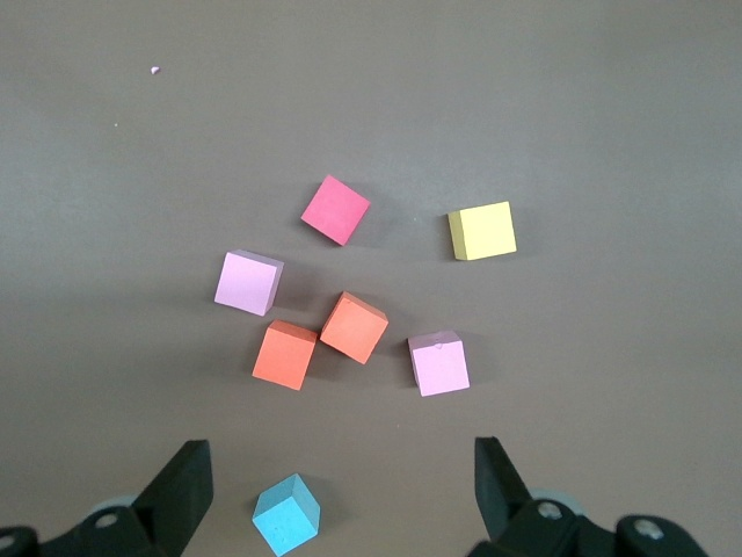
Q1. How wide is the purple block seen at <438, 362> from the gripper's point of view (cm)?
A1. 6.2

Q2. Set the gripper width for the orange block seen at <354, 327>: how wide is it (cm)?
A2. 6.3

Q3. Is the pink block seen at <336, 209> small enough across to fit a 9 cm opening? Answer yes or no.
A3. yes

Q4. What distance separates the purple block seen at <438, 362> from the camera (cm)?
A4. 53.7

